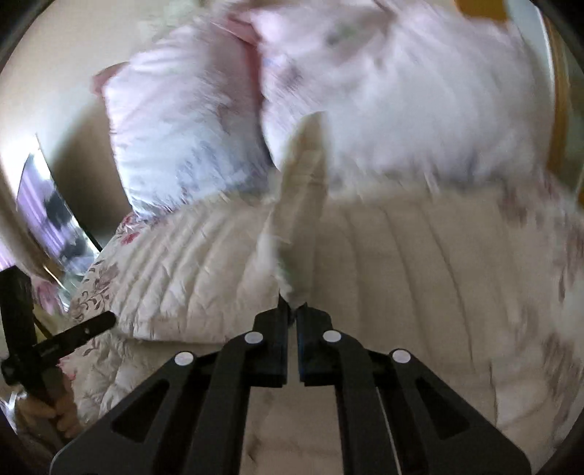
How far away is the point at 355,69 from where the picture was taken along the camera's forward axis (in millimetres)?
244

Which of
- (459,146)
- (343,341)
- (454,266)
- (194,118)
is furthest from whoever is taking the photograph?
(194,118)

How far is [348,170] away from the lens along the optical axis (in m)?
0.31

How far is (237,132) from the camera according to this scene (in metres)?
0.34

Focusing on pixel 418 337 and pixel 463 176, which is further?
pixel 463 176

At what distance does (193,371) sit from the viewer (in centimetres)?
6.0

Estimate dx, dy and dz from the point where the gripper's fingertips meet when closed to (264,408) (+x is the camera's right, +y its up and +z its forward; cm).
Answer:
(-2.2, -9.8, 1.3)

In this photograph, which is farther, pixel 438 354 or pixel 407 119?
pixel 407 119

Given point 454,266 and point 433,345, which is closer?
point 433,345

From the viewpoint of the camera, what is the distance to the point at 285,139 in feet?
1.04

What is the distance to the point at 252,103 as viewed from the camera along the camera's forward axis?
323 mm

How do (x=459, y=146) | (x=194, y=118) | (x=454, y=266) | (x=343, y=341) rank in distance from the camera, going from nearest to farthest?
(x=343, y=341) → (x=454, y=266) → (x=459, y=146) → (x=194, y=118)

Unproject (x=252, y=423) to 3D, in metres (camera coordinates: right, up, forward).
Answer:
(-0.031, -0.145, 0.133)

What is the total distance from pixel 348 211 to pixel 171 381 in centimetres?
27.3

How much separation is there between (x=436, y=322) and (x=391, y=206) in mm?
173

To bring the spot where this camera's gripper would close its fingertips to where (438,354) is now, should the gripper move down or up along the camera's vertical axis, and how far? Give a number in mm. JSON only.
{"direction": "down", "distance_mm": 50}

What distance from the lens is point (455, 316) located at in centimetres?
14.5

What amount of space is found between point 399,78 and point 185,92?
0.34m

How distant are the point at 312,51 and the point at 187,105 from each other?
0.730 ft

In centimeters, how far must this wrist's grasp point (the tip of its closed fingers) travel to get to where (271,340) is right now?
4.9

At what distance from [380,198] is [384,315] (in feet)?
0.61

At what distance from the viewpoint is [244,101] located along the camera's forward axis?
31.8 cm

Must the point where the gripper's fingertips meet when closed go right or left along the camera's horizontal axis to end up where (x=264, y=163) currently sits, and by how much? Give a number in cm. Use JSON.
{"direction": "left", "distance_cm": 4.7}

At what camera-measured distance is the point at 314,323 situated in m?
0.09

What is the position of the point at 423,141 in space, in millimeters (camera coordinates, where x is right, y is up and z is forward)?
(182, 135, 251)

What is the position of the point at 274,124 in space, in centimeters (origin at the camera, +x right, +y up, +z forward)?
(-2.6, 17.8, 31.8)
